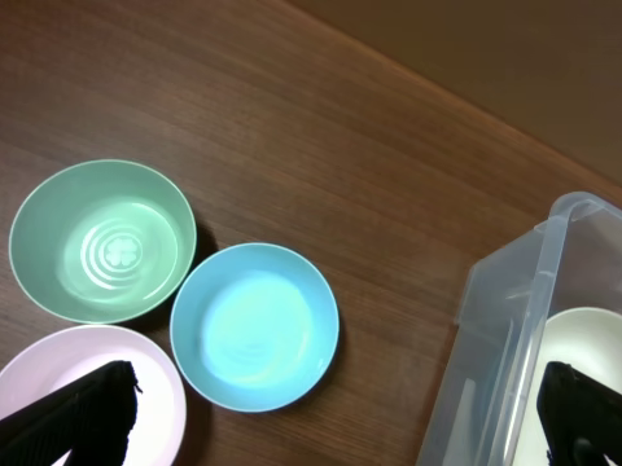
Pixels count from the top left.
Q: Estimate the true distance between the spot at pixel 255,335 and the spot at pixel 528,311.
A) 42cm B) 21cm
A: B)
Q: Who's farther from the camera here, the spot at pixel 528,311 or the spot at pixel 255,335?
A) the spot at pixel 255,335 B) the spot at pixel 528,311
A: A)
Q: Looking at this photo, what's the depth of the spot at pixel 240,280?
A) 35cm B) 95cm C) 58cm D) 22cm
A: A)
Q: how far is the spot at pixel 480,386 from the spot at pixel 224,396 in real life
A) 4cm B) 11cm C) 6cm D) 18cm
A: D)
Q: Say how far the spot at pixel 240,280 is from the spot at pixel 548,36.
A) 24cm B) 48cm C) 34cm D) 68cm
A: C)
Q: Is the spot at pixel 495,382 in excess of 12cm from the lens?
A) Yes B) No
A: A)
